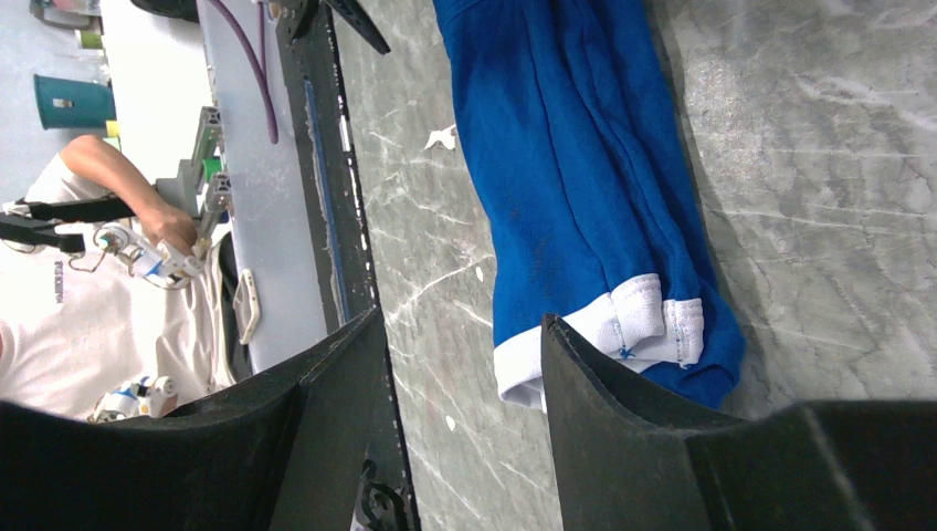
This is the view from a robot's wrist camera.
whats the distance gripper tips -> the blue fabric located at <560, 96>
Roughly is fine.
About 4 inches.

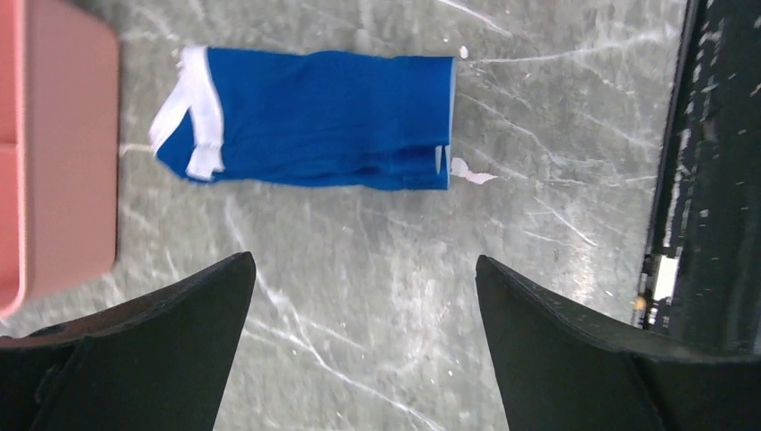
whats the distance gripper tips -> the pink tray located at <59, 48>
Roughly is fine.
About 11 inches.

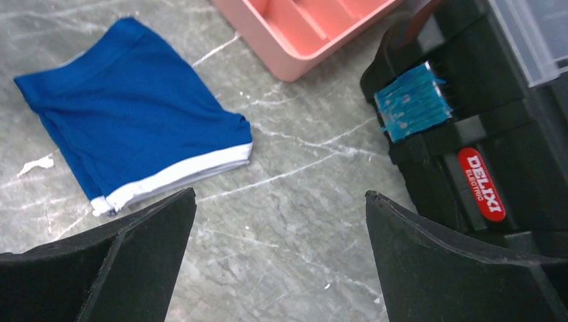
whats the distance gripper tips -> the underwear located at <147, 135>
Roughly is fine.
About 10 inches.

